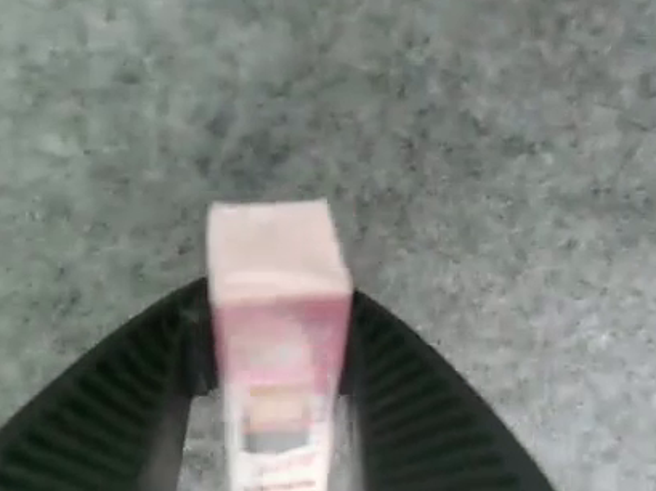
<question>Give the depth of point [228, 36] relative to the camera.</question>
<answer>around 111 millimeters</answer>
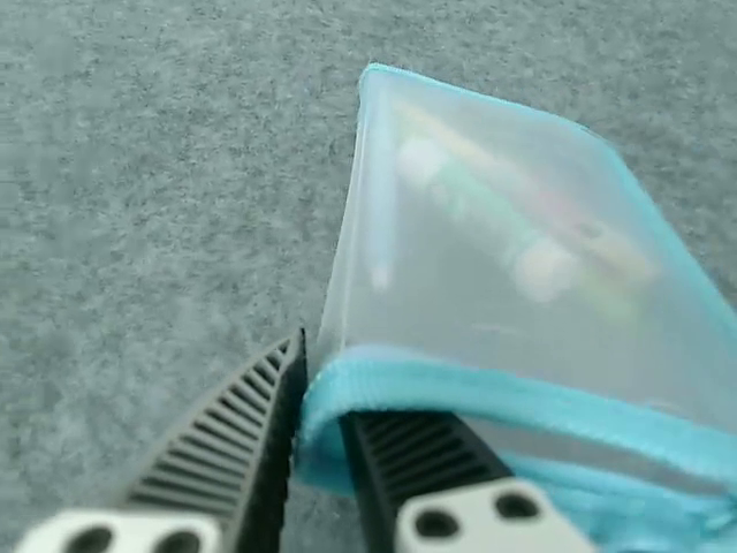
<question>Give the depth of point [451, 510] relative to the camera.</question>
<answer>around 64 millimeters</answer>
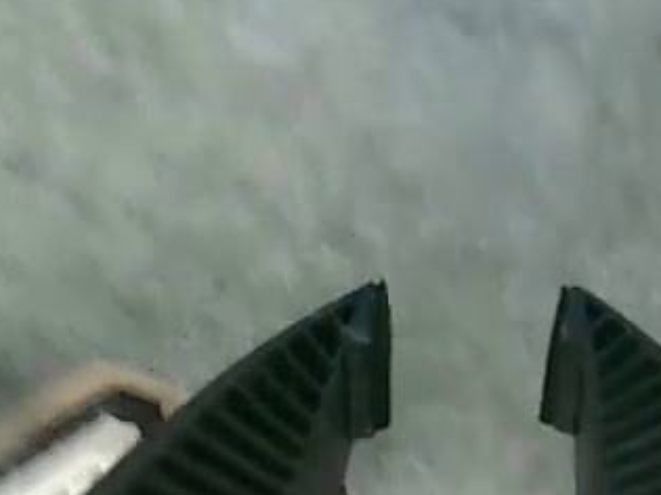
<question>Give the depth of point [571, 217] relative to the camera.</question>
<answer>around 230 millimeters</answer>
